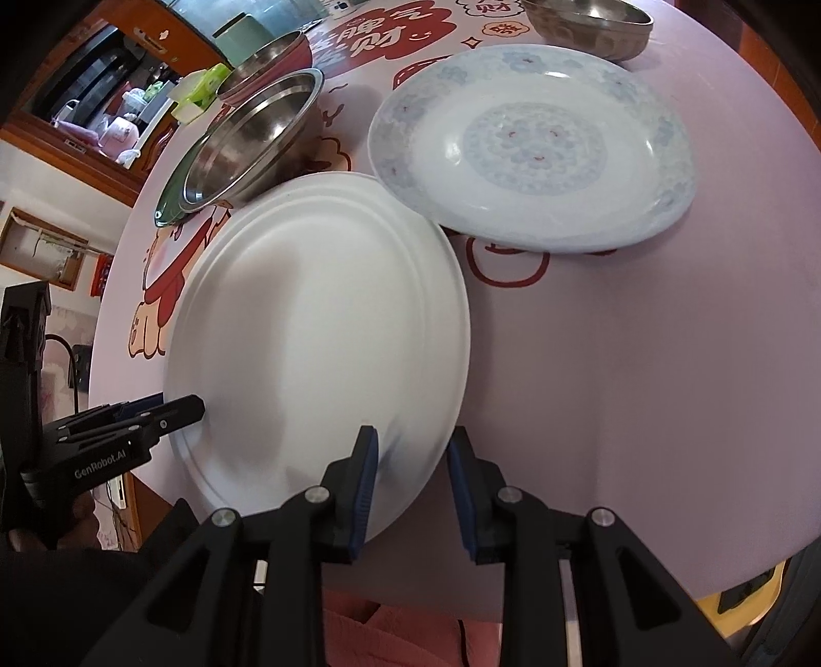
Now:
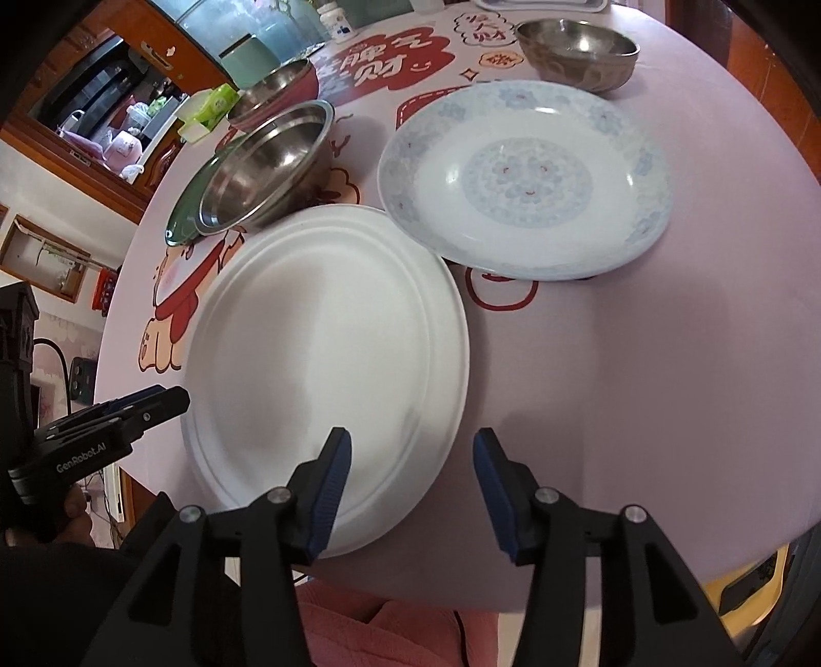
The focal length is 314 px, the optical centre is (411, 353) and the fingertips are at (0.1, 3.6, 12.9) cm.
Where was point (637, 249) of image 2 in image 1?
[662, 222]
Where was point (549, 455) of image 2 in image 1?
[559, 452]
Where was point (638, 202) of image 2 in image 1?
[660, 172]
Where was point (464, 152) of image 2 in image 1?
[465, 115]
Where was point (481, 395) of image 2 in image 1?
[485, 384]
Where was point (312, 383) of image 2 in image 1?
[298, 372]
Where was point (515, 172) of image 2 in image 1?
[523, 136]
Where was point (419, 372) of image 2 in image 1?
[414, 356]
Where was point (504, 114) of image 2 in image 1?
[509, 77]
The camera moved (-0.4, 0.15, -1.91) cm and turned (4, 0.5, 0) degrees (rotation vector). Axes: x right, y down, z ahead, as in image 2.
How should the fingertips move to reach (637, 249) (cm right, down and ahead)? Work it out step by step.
Match in image 1: (662, 222)
Lens distortion: too large to triangulate
Estimated depth: about 11.6 cm
Right of the camera: about 10.8 cm
Down from the camera: about -5.0 cm
Offset = (right, down, depth) - fingertips = (10.8, -5.0, 11.6) - (0.1, 3.6, 12.9) = (10.7, -8.6, -1.3) cm
Between the fingers? no
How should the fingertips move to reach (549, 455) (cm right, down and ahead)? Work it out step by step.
Match in image 1: (559, 452)
Lens distortion: significant, but it mostly cancels in the depth
With the camera's turn undone = (559, 452) rotated by (-4, -0.5, 0) degrees = (559, 476)
Parallax in y = 476 - 455 = 21 px
Pixels from centre = 476 - 353 = 123 px
Depth = (focal length * move down - pixels from centre * move ahead) / parallax = (314 * 0.15 - 123 * (-1.91)) / 21 = (47.1 - (-234.93)) / 21 = 282.03 / 21 = 13.4 cm
Right of the camera: about 6.6 cm
Down from the camera: about 4.9 cm
Offset = (right, down, depth) - fingertips = (6.6, 4.9, 13.4) - (0.1, 3.6, 12.9) = (6.5, 1.3, 0.5) cm
Between the fingers? no
